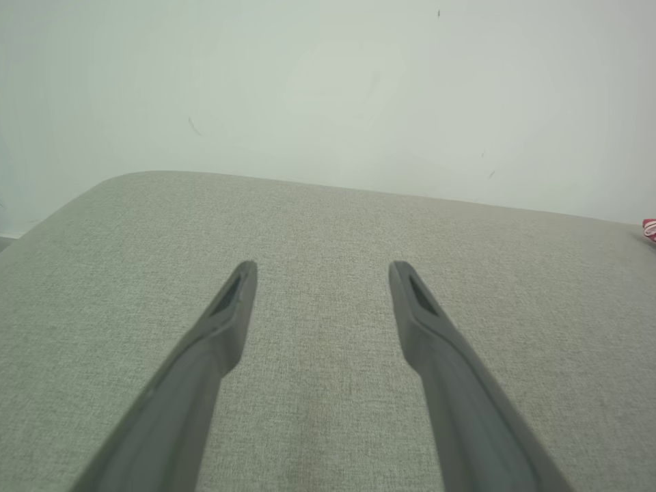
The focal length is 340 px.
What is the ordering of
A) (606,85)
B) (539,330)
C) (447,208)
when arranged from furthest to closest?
(606,85), (447,208), (539,330)

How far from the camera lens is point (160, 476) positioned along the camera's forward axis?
0.172 feet

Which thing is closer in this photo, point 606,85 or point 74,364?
point 74,364

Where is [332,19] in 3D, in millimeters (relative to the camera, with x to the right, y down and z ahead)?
(6, -357, 507)

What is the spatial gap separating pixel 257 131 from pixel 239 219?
314mm

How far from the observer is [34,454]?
6.34 inches

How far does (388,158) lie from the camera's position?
63.3 centimetres

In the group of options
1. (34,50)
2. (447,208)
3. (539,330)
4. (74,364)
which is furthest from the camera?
(34,50)

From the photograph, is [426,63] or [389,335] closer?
[389,335]

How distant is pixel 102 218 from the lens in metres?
0.34

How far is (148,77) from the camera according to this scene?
54.2 centimetres

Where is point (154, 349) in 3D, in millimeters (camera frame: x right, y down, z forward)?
(-113, 67, 212)

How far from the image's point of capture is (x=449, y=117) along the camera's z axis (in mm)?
595

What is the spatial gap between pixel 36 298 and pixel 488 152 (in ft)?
2.27

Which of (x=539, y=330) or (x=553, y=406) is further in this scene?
(x=539, y=330)

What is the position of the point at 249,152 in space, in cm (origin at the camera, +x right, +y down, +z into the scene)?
(-15.1, -17.7, 61.9)

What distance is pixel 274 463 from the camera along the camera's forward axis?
17.4 centimetres

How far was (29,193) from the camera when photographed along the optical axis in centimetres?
65.0

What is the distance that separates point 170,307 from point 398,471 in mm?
181

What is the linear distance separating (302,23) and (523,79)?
387 mm

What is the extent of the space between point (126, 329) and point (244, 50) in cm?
48.5

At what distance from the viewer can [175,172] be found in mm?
472

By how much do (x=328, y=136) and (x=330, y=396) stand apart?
500mm
